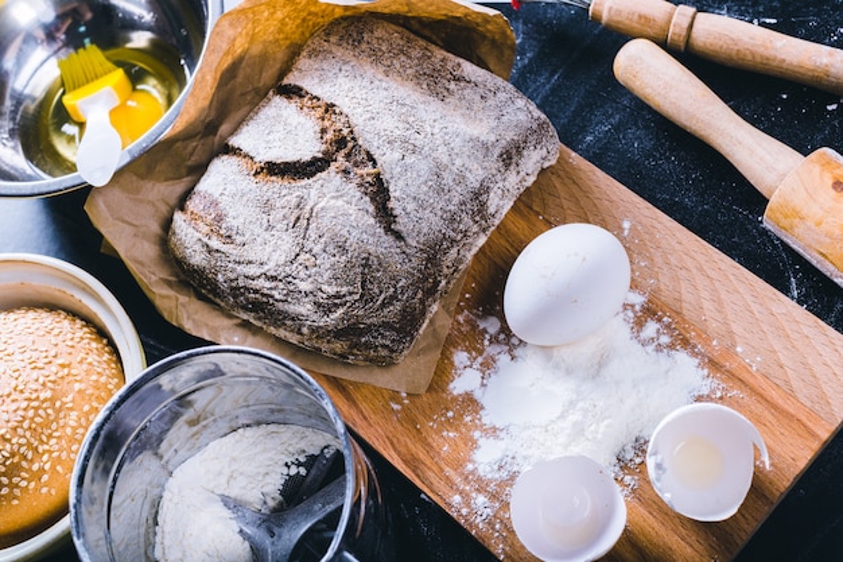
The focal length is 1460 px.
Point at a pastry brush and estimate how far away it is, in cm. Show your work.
Pixel: (94, 109)
Opposite edges: (89, 45), (101, 185)
Size in the image = sqrt((101 - 89)^2 + (185 - 45)^2) = 141 px
Physical size ≈ 6.9 cm
Depth = focal length * physical size / size in the image = 1460 * 6.9 / 141 = 71.4 cm
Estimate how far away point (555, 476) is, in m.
0.610
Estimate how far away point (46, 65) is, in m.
0.735
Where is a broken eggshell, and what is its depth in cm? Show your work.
Pixel: (704, 460)
Opposite edges: (684, 515), (725, 406)
Size in the image = sqrt((725 - 684)^2 + (515 - 406)^2) = 116 px
Physical size ≈ 4.8 cm
Depth = focal length * physical size / size in the image = 1460 * 4.8 / 116 = 60.4 cm
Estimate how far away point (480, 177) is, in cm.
63.8
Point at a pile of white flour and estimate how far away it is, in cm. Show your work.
Pixel: (574, 394)
Opposite edges: (453, 391), (706, 372)
Size in the image = sqrt((706 - 453)^2 + (391 - 372)^2) = 254 px
Physical size ≈ 11.1 cm
Depth = focal length * physical size / size in the image = 1460 * 11.1 / 254 = 63.8 cm
